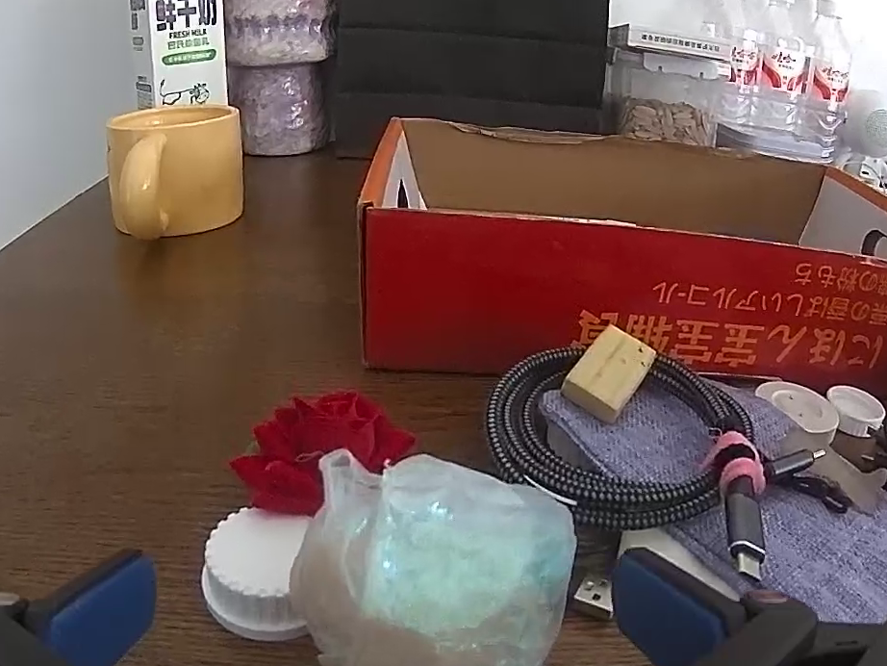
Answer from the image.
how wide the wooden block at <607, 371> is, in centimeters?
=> 2.3 cm
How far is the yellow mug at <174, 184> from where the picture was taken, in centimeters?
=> 44.1 cm
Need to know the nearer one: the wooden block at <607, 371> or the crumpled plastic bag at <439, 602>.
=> the crumpled plastic bag
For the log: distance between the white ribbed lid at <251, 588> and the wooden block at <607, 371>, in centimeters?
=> 13.9 cm
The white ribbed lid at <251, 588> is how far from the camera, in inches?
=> 6.9 in
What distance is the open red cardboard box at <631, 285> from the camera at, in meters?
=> 0.272 m
